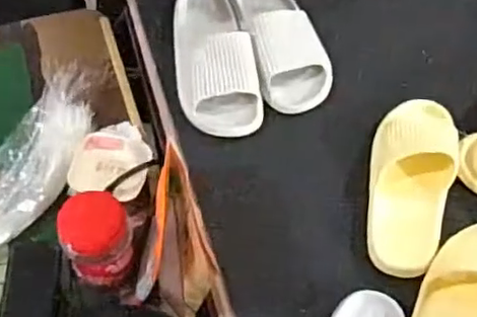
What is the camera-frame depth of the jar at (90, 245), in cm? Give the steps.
Edges: (96, 191), (96, 286)
Actual size parallel to the image plane ≈ 12.8 cm
Apparent size = 286 - 191 = 95 px
Focal length ≈ 630 px
Distance from the camera = focal length · actual size / apparent size = 630 · 12.8 / 95 = 84.9 cm
